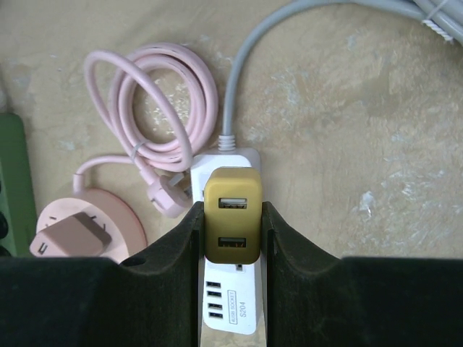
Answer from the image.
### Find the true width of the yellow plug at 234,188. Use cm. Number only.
2.5

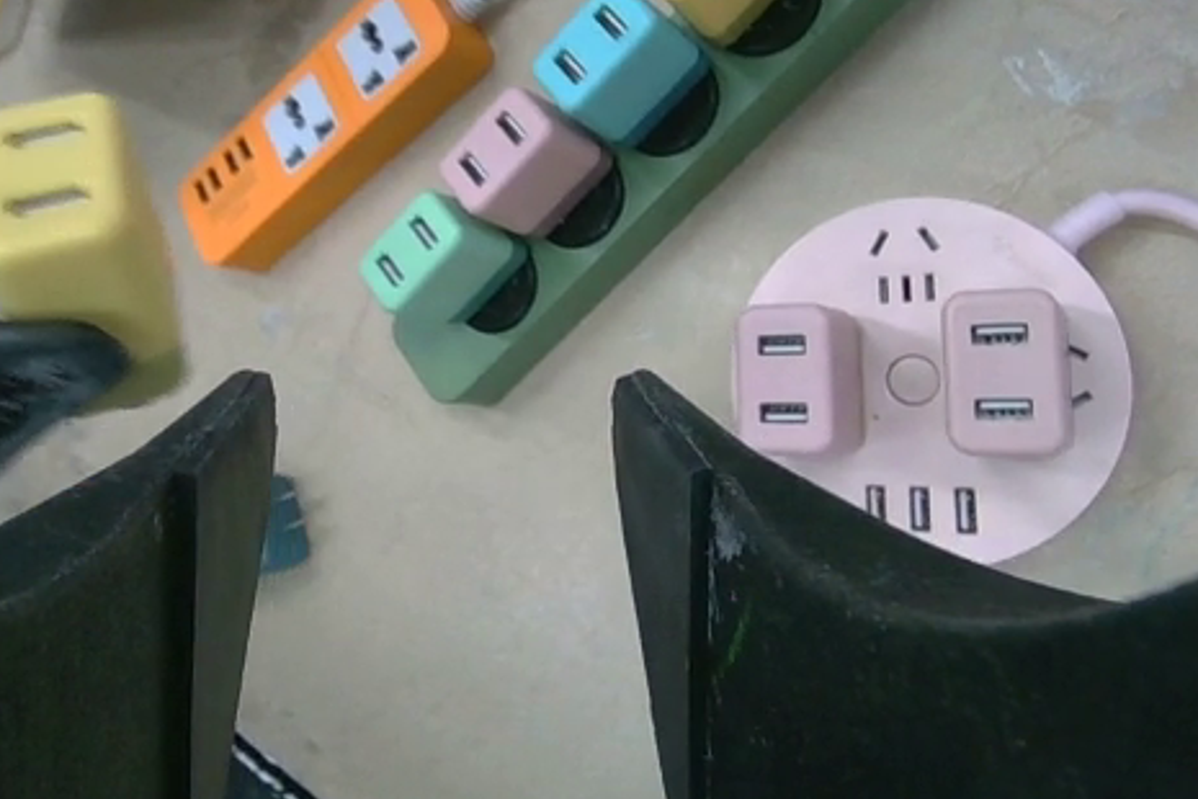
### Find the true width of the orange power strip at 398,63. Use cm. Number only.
5.7

